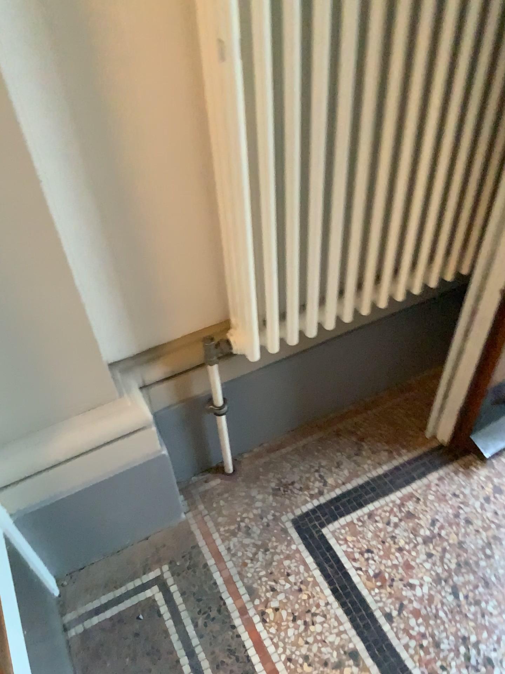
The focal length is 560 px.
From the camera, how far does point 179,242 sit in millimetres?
1048

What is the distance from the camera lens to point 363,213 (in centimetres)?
106

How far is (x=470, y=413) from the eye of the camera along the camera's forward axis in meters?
1.40

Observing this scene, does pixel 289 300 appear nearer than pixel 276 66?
No

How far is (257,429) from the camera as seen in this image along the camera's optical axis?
4.77 feet

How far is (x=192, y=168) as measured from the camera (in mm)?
960

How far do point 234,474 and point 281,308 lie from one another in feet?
1.78

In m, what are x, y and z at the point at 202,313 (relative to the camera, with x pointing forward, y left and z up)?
(1.19, 0.10, 0.04)

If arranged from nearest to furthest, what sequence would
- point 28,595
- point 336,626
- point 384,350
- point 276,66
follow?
point 276,66, point 28,595, point 336,626, point 384,350

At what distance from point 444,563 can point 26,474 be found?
0.92 meters

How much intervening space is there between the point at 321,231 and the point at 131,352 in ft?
1.50

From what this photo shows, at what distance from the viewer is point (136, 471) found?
3.82 ft

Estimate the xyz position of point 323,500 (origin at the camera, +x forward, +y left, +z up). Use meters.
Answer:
(1.37, -0.18, -0.42)

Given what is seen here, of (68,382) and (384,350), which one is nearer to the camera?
(68,382)

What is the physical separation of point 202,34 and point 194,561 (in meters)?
1.07

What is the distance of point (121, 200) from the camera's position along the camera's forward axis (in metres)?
0.94

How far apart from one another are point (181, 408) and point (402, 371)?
691 millimetres

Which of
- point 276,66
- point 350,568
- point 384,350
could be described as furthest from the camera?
point 384,350

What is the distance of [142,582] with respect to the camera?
125 cm

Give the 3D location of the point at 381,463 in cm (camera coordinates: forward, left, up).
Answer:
(145, -34, -35)

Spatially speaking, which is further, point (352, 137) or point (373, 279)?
point (373, 279)

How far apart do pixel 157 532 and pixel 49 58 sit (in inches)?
40.2

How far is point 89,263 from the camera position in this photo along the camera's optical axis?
0.99 metres
